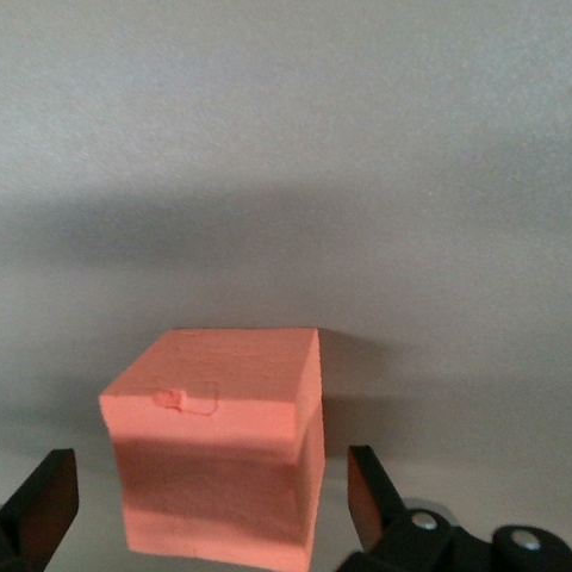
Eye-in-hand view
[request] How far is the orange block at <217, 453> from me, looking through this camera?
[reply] Approx. 12.8 cm
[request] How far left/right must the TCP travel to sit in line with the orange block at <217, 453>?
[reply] 0.3 cm to the right
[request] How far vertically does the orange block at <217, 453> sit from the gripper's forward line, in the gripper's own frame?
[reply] 1.8 cm up
